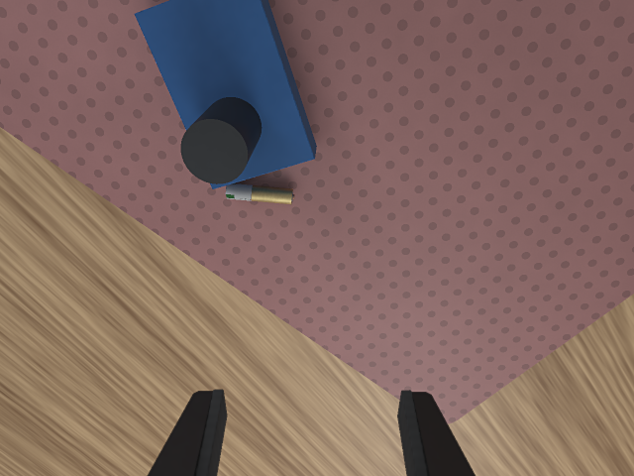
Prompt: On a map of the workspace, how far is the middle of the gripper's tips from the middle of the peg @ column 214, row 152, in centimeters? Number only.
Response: 5.7

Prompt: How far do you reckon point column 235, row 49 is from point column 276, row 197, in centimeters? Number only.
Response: 9.7

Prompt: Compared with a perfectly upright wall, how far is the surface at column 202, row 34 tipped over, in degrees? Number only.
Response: 90

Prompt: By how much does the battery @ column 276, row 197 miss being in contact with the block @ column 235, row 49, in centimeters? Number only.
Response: 0.5

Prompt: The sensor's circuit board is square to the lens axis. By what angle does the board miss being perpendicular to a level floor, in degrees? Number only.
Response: 62

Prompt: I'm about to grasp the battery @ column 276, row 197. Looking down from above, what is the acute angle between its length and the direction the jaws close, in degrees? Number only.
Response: 4

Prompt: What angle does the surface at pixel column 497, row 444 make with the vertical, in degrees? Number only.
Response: 90

